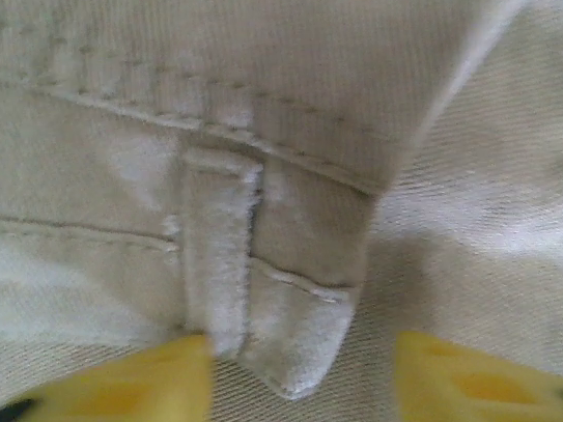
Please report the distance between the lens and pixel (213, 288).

0.101 m

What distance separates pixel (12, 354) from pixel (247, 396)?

0.069 m

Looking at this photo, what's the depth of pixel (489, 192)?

0.101 m

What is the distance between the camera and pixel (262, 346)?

0.106 m

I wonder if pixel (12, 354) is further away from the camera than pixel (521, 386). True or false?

true

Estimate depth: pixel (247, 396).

0.115 m

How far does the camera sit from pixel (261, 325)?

0.105 m

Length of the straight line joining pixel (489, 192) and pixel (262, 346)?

0.071 m

